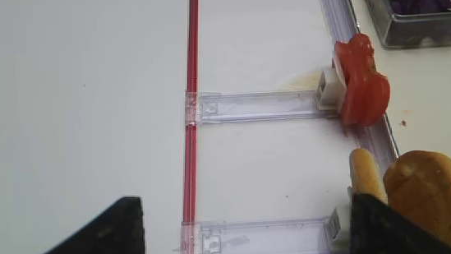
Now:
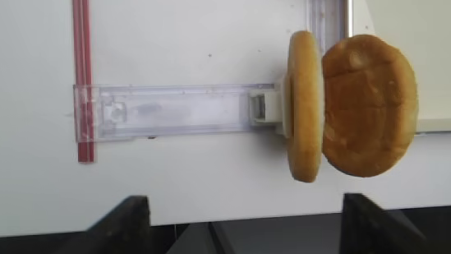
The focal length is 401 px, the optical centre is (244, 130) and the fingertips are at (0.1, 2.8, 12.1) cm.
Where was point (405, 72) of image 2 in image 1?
[447, 161]
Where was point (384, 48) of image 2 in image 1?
[425, 152]
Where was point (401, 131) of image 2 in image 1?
out of view
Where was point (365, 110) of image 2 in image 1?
[426, 203]
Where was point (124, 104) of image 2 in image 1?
[219, 237]
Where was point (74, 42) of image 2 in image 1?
[184, 191]
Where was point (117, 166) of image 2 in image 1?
out of view
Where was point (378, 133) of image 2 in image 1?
[441, 216]
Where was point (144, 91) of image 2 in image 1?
[236, 226]
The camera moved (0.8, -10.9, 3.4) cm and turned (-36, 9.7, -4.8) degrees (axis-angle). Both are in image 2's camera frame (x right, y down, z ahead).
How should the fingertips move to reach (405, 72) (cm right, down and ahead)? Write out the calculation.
Same point in image 1: (447, 161)
Lens distortion: small
With the camera's turn undone = (447, 161) rotated by (36, -9.7, 4.8) degrees = (397, -91)
Parallax in y = -91 - 72 = -163 px
Pixels from centre = -91 - 130 = -221 px
Depth = (focal length * move down - pixels from centre * move ahead) / parallax = (401 * (-10.9) - (-221) * 3.4) / (-163) = (-4370.9 - (-751.4)) / (-163) = -3619.5 / (-163) = 22.2 cm
Right of the camera = (x - centre x) * depth / focal length = (405 - 244) * 22.2 / 401 = 8.9 cm
Down from the camera = (y - centre y) * depth / focal length = (72 - 130) * 22.2 / 401 = -3.2 cm
From the fingertips = (right, down, depth) - fingertips = (8.9, -3.2, 22.2) - (0.1, 2.8, 12.1) = (8.8, -6.0, 10.1) cm
Between the fingers? no
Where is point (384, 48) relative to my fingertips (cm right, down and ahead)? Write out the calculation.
Same point in image 1: (425, 152)
Lens distortion: small
With the camera's turn undone = (425, 152) rotated by (36, -9.7, 4.8) degrees = (378, -106)
Parallax in y = -106 - 48 = -154 px
Pixels from centre = -106 - 130 = -236 px
Depth = (focal length * move down - pixels from centre * move ahead) / parallax = (401 * (-10.9) - (-236) * 3.4) / (-154) = (-4370.9 - (-802.4)) / (-154) = -3568.5 / (-154) = 23.2 cm
Right of the camera = (x - centre x) * depth / focal length = (384 - 244) * 23.2 / 401 = 8.1 cm
Down from the camera = (y - centre y) * depth / focal length = (48 - 130) * 23.2 / 401 = -4.7 cm
From the fingertips = (right, down, depth) - fingertips = (8.1, -4.7, 23.2) - (0.1, 2.8, 12.1) = (8.0, -7.5, 11.1) cm
Between the fingers? no
